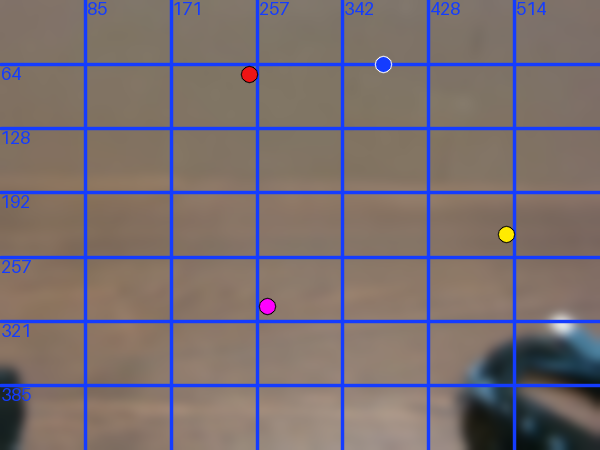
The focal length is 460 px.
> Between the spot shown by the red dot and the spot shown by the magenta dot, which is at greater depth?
spot shown by the red dot
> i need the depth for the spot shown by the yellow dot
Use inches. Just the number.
21.3
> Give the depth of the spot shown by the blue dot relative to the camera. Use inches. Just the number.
23.1
